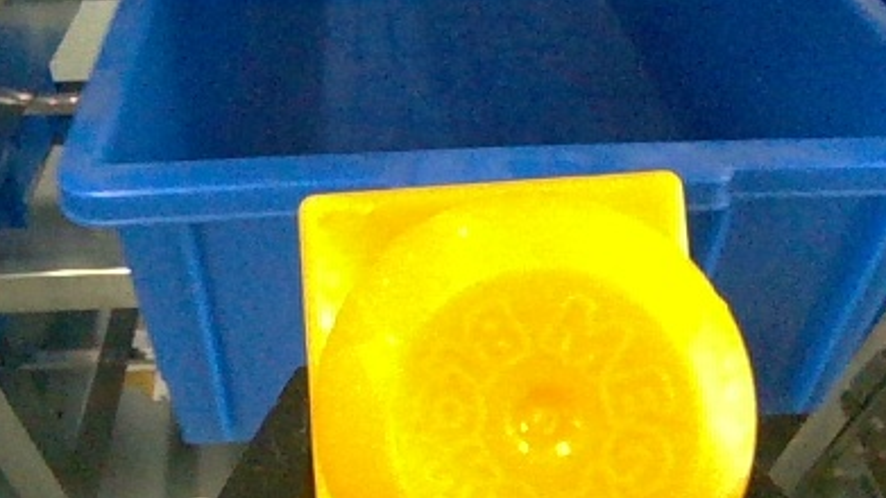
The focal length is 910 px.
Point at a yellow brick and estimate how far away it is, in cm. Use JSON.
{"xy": [522, 428], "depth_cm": 6.4}
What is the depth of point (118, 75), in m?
0.378
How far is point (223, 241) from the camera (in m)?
0.341
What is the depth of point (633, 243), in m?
0.068
